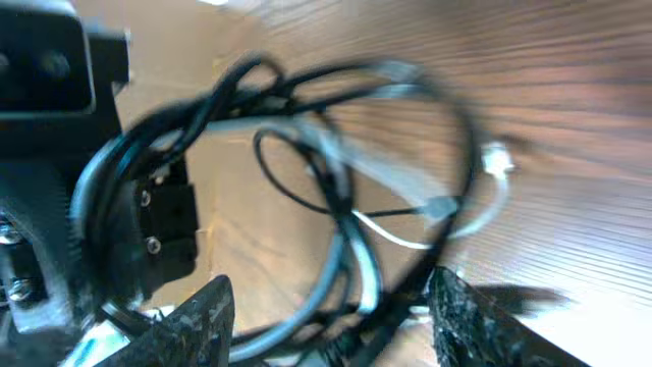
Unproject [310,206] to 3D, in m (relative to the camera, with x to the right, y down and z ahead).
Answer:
(-0.019, 0.036, 0.486)

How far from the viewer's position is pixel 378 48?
363 millimetres

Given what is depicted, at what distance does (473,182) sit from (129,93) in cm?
80.2

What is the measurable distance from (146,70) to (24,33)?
772 mm

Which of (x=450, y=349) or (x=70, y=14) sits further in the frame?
(x=70, y=14)

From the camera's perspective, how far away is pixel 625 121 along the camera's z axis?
0.193 metres

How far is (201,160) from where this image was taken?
2.915 feet

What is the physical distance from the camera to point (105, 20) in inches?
28.91

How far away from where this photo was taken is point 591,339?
20.8cm

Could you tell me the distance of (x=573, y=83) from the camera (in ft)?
0.700

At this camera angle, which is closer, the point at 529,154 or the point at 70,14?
the point at 70,14

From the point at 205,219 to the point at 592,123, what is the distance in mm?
886

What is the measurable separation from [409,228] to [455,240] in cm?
5.3

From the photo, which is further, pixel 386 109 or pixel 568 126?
pixel 386 109

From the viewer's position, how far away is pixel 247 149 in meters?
0.691

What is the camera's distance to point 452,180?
28.9 centimetres

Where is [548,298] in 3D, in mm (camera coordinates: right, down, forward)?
(157, 81, 228)
